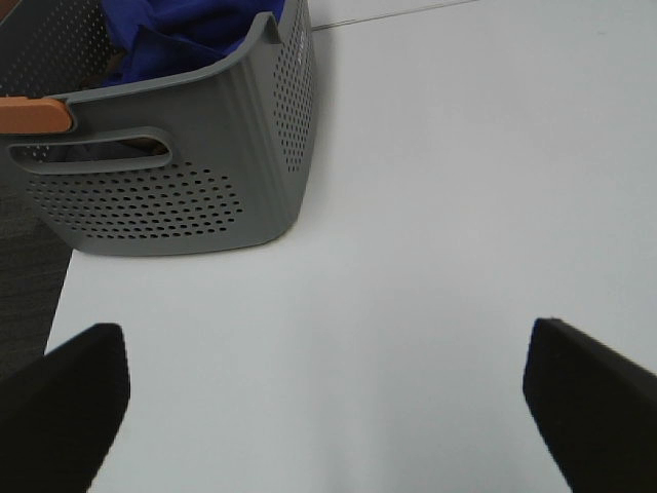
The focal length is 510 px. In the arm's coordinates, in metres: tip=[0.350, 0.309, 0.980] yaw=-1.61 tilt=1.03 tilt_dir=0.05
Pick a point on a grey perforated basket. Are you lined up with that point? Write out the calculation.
Grey perforated basket: at (195, 175)
Spot straight below the gripper: below the image
Gap right in the image ≈ -0.117 m
Gap up in the image ≈ 0.213 m
Image right, in the arm's axes = (cos(yaw), sin(yaw)) = (cos(-1.61), sin(-1.61)) = (-0.039, -0.999)
Image up, in the arm's axes = (-sin(yaw), cos(yaw)) = (0.999, -0.039)
Move = gap right × image right + gap up × image up = -0.117 × (-0.039, -0.999) + 0.213 × (0.999, -0.039) = (0.217, 0.109) m
Target = tip + move = (0.350, 0.309) + (0.217, 0.109) = (0.567, 0.418) m
Length of the move = √(0.217² + 0.109²) = 0.243 m
Lined up (within 0.02 m)? 0.243 ≥ 0.02, so no
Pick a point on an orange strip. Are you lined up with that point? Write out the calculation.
Orange strip: at (36, 115)
Spot straight below the gripper: below the image
Gap right in the image ≈ -0.193 m
Gap up in the image ≈ 0.202 m
Image right, in the arm's axes = (cos(yaw), sin(yaw)) = (cos(-1.61), sin(-1.61)) = (-0.039, -0.999)
Image up, in the arm's axes = (-sin(yaw), cos(yaw)) = (0.999, -0.039)
Move = gap right × image right + gap up × image up = -0.193 × (-0.039, -0.999) + 0.202 × (0.999, -0.039) = (0.209, 0.185) m
Target = tip + move = (0.350, 0.309) + (0.209, 0.185) = (0.559, 0.494) m
Length of the move = √(0.209² + 0.185²) = 0.279 m
Lined up (within 0.02 m)? 0.279 ≥ 0.02, so no
